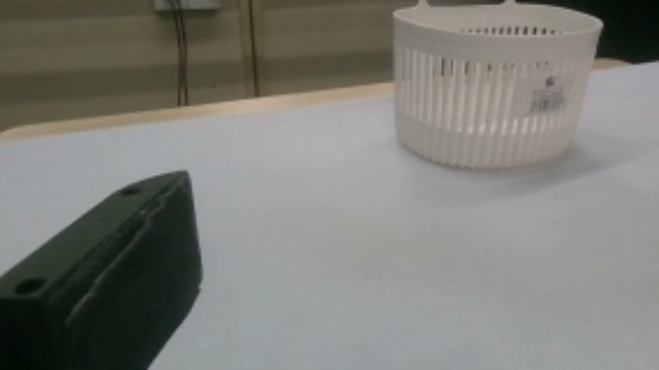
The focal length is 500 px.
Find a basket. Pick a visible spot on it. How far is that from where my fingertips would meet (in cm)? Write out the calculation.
Where the fingertips would meet: pixel (427, 190), depth: about 11.4 cm
Basket: pixel (495, 82), depth: about 33.1 cm
Ahead = object depth - fingertip depth = 33.1 - 11.4 = 21.7 cm
Right of the fingertips: about 6.3 cm
Down from the fingertips: about -5.7 cm
Straight-line distance = sqrt(ahead^2 + right^2 + down^2) = sqrt(21.7^2 + 6.3^2 + (-5.7)^2) = 23.3 cm
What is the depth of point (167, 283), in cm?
7.6
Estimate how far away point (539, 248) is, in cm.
28.4
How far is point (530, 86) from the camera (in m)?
0.334
